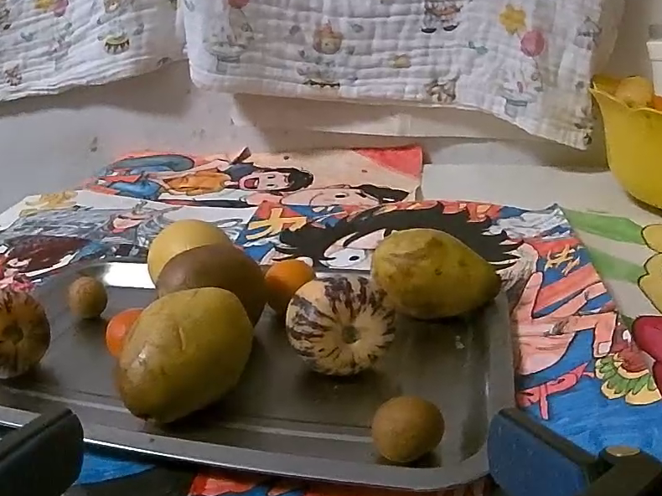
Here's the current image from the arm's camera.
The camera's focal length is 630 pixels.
### What is the distance between the camera and the olive-green fruit at column 429, row 273?
Options: 0.34 metres | 0.74 metres | 0.16 metres | 0.07 metres
0.34 metres

### Looking at the picture, what's the actual width of the olive-green fruit at column 429, row 273?
Options: 0.07 metres | 0.13 metres
0.07 metres

